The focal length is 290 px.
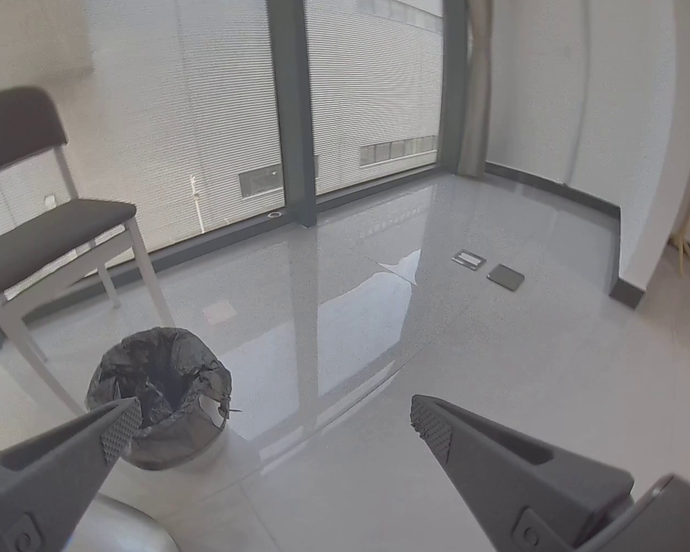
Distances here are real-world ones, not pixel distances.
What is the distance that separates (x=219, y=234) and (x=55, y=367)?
84.0 centimetres

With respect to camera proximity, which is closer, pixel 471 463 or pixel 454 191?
pixel 471 463

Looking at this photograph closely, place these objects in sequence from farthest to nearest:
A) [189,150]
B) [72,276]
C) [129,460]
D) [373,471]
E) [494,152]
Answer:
[494,152] > [189,150] > [373,471] > [72,276] > [129,460]

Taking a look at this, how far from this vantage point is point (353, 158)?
5.293 feet

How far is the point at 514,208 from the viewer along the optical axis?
5.673ft

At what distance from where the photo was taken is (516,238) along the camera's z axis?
54.75 inches

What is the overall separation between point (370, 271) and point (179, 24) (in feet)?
3.90

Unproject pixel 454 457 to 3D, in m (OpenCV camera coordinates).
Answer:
(0.035, 0.054, 0.078)

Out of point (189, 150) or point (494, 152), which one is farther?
point (494, 152)

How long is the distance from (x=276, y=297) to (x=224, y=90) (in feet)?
2.82

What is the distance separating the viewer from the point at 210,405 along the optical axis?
38.7 cm

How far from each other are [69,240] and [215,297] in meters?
0.57

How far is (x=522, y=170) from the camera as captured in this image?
6.770 feet

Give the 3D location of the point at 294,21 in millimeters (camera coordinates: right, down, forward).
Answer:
(-138, -980, 850)

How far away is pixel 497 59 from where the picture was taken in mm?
1727

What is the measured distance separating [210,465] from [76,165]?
1.05 meters

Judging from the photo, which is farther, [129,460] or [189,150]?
[189,150]

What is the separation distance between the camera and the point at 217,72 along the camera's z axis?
88.4cm

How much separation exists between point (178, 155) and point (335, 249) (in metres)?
0.76

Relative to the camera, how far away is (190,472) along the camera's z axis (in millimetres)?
467

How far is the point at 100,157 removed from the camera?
719 millimetres

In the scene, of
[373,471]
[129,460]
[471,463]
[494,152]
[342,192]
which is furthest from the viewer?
[494,152]

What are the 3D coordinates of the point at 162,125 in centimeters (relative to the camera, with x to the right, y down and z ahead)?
(-66.4, -57.3, 83.6)
